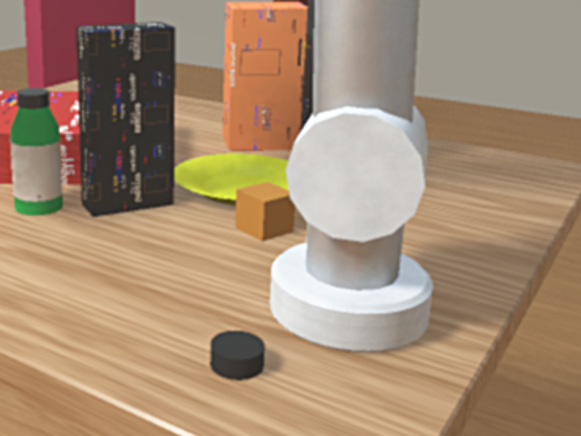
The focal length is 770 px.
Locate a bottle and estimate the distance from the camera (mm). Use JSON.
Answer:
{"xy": [37, 155], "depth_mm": 679}

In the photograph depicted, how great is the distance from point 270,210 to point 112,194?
0.152m

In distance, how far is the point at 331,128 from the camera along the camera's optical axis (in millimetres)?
479

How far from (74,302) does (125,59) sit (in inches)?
9.17

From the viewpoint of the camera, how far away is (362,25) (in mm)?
466

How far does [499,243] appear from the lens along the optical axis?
71.3 cm

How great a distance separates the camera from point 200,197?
772mm

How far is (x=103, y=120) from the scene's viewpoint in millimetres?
676

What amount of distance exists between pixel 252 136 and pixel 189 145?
80 millimetres

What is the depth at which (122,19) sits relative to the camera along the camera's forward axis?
2304 millimetres

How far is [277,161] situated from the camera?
0.843 meters

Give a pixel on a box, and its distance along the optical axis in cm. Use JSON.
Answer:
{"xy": [126, 117], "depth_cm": 68.7}

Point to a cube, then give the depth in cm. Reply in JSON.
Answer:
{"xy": [265, 211], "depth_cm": 67.2}

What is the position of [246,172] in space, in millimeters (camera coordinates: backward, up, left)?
(-835, 49, 48)

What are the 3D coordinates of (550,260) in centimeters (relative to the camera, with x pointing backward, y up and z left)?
(-72.7, -3.5, -22.5)

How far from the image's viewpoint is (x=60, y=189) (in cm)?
71.2

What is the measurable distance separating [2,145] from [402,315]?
45.4 cm

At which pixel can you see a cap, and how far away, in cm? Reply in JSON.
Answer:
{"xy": [236, 354], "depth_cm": 48.3}
